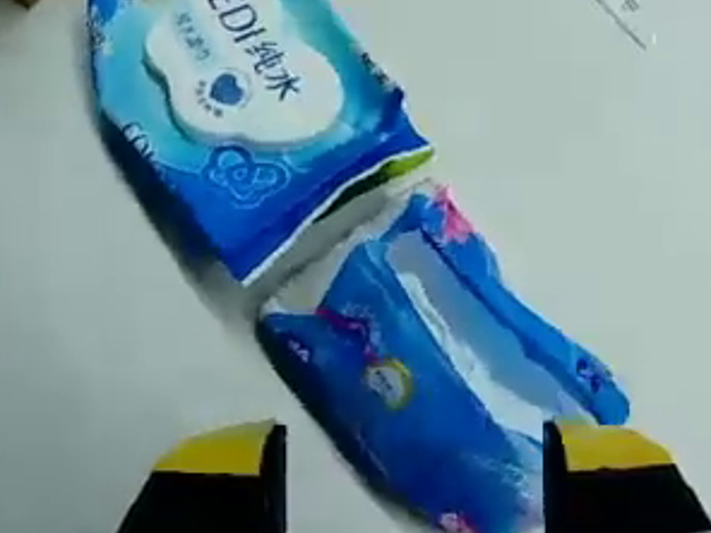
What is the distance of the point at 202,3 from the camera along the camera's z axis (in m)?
0.217

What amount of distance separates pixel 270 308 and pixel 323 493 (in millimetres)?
81

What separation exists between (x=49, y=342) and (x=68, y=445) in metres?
0.045

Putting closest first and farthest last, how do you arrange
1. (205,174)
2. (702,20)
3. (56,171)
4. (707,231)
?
(205,174) < (56,171) < (707,231) < (702,20)

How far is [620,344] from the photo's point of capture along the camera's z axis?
9.53 inches

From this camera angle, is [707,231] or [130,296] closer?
[130,296]

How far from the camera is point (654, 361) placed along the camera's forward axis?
0.243 meters

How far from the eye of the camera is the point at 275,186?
0.651 ft

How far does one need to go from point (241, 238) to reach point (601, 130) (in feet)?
0.771

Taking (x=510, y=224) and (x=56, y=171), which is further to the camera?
(x=510, y=224)

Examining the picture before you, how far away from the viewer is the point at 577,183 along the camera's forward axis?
0.269 m

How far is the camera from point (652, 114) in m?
0.304

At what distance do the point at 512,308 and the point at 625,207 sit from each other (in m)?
0.151

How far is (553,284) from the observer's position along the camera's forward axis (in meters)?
0.246

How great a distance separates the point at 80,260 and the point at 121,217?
0.028 metres

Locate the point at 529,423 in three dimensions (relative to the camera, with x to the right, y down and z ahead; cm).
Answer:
(5.7, 5.4, 15.7)

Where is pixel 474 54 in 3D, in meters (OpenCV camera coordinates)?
(0.072, -0.130, 0.285)

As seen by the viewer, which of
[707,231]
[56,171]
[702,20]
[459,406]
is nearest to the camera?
[459,406]

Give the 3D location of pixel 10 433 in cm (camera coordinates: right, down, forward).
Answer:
(-15.3, 7.8, 17.7)

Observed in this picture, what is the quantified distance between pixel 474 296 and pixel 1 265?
0.210m

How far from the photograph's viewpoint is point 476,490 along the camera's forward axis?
160 mm

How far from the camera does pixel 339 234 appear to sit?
0.763 feet

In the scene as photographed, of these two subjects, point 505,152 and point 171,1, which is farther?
point 505,152
